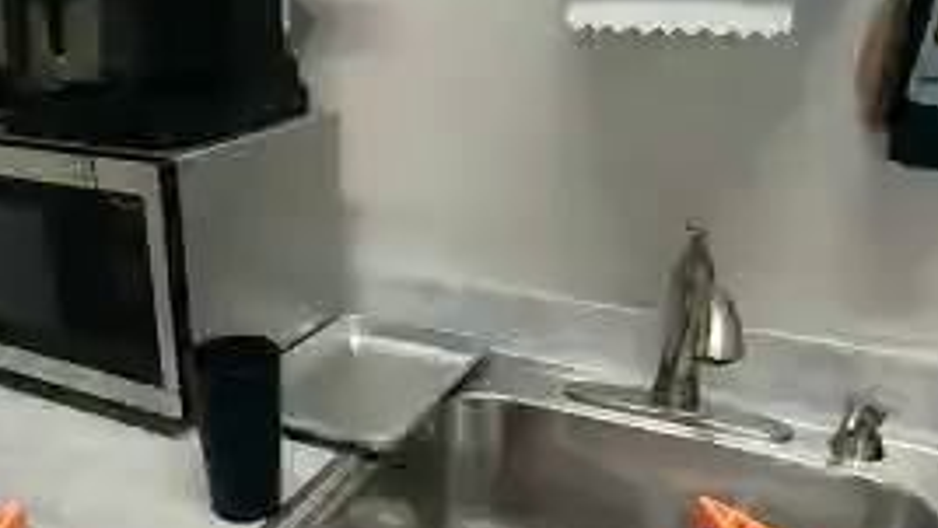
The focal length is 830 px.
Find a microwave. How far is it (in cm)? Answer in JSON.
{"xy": [68, 267], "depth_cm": 87.1}
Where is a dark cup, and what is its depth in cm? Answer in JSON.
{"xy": [239, 368], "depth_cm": 71.3}
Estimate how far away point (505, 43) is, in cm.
97.8
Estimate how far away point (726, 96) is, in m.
0.89
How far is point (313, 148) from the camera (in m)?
1.00
